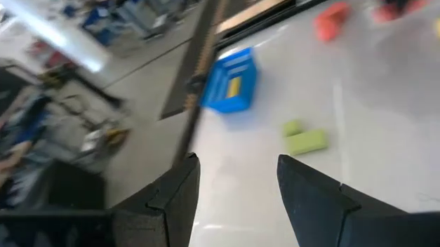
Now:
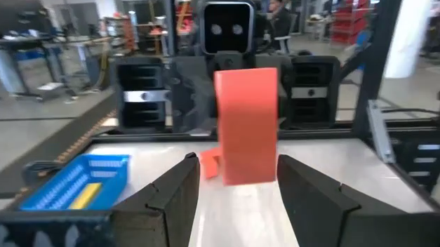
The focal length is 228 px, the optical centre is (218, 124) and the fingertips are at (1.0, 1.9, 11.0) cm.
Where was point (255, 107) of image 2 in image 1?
out of view
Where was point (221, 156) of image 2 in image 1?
[343, 9]
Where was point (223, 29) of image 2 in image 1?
out of view
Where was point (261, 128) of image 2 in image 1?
out of view
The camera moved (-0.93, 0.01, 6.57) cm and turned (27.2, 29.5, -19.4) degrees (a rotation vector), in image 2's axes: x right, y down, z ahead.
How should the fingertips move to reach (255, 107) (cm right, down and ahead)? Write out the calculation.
In image 1: out of view, so can't triangulate
Estimated depth ≈ 11.2 cm
Right of the camera = (x - centre x) * depth / focal length = (255 - 218) * 11.2 / 228 = 1.8 cm
Down from the camera = (y - centre y) * depth / focal length = (107 - 124) * 11.2 / 228 = -0.8 cm
From the fingertips = (right, down, depth) - fingertips = (1.8, -0.8, 11.2) - (1.0, 1.9, 11.0) = (0.8, -2.7, 0.2) cm
Between the fingers? no
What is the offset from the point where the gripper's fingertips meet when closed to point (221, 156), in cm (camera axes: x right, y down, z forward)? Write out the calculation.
In image 1: (343, 9)
Lens distortion: too large to triangulate
Estimated depth ≈ 12.5 cm
Right of the camera = (x - centre x) * depth / focal length = (221 - 218) * 12.5 / 228 = 0.2 cm
Down from the camera = (y - centre y) * depth / focal length = (156 - 124) * 12.5 / 228 = 1.8 cm
From the fingertips = (right, down, depth) - fingertips = (0.2, 1.8, 12.5) - (1.0, 1.9, 11.0) = (-0.8, -0.1, 1.5) cm
Between the fingers? maybe
